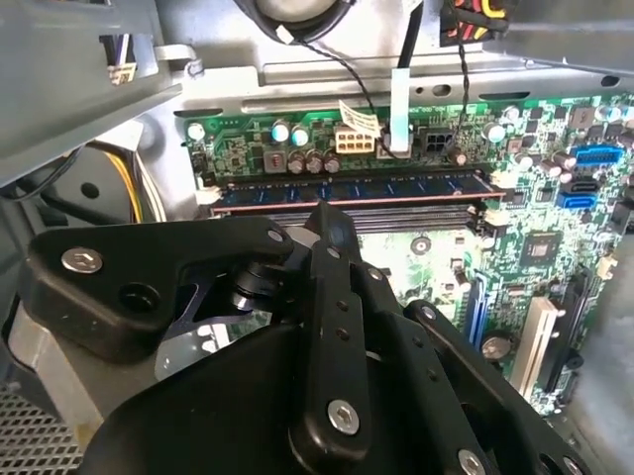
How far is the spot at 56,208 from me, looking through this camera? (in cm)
Around 22.4 centimetres
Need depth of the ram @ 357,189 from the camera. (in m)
Around 0.189 metres
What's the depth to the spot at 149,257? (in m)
Around 0.079 metres
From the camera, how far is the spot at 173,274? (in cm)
Around 7.8 centimetres
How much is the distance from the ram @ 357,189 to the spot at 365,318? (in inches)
Around 3.7 inches
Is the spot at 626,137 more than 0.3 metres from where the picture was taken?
No
